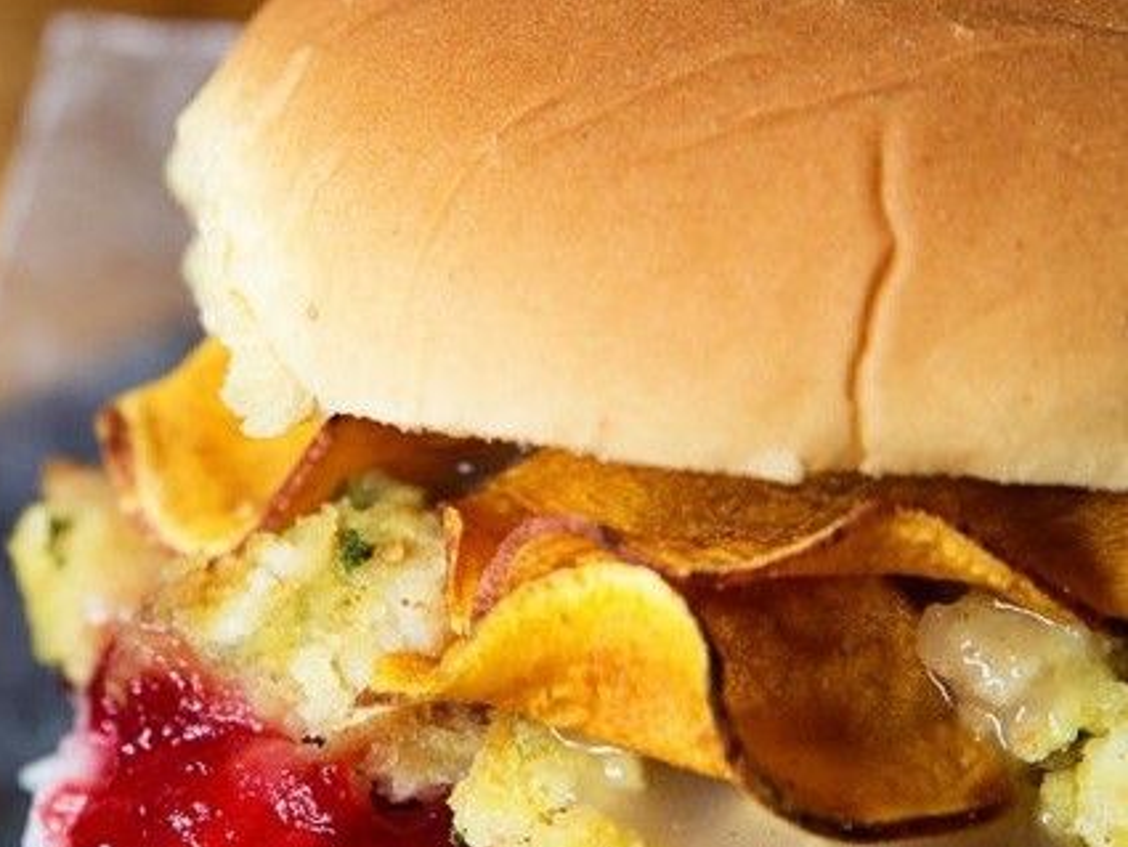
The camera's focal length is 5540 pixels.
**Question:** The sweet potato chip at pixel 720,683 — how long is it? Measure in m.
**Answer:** 0.05 m

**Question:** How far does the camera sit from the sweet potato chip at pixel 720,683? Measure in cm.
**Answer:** 39 cm

